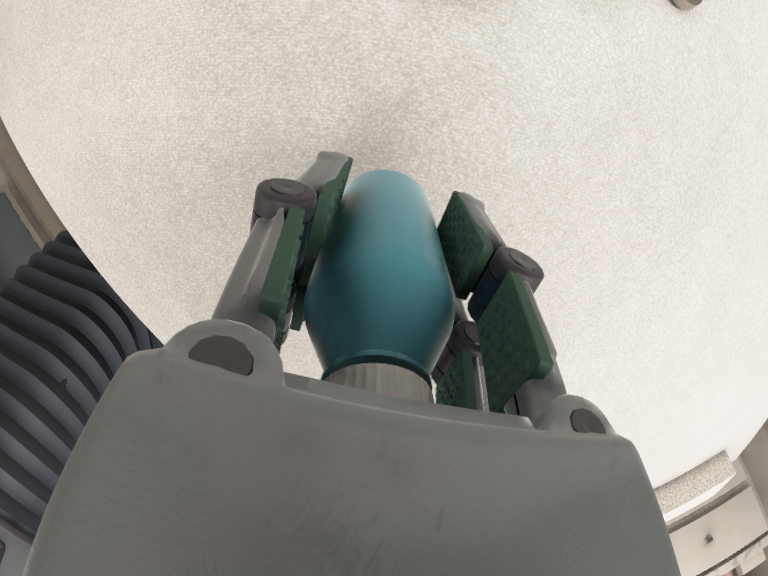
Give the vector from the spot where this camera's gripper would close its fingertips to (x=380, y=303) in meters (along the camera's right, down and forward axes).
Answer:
(-0.001, 0.018, -0.050)

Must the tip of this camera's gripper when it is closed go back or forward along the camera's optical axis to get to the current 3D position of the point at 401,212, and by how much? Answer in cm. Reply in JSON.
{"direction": "back", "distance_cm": 2.0}

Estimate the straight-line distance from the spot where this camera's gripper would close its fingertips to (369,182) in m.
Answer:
0.027

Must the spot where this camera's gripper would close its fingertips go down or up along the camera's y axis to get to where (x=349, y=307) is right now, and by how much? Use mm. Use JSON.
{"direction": "down", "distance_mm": 19}

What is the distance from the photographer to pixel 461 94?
0.674ft

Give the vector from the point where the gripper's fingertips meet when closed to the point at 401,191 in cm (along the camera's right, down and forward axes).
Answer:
(0.6, -2.1, -0.3)

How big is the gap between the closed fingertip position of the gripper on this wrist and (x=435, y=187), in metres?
0.136

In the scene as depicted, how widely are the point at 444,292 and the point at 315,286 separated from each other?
34 mm

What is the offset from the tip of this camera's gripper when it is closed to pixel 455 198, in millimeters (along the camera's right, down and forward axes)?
(27, -20, 0)

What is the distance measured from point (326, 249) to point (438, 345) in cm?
4.2

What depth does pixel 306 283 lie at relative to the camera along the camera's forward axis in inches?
4.16

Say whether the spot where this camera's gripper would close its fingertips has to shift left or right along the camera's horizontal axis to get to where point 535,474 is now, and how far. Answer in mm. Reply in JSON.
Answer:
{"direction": "right", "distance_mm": 19}

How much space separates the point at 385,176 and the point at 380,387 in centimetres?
9.7

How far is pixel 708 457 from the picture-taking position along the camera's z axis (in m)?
0.660

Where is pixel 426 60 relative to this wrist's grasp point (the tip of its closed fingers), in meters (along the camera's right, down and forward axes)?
(0.028, -0.134, 0.064)

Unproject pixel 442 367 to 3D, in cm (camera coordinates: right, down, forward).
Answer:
(2.0, 2.7, 11.4)

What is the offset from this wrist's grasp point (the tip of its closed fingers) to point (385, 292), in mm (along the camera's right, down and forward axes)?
(0, 16, -48)

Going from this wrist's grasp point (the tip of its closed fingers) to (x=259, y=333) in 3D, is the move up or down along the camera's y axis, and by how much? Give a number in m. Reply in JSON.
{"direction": "down", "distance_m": 0.021}

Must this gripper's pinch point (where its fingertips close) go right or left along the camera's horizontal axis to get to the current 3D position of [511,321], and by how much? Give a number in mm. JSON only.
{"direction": "right", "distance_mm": 30}

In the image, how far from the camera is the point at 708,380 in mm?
403
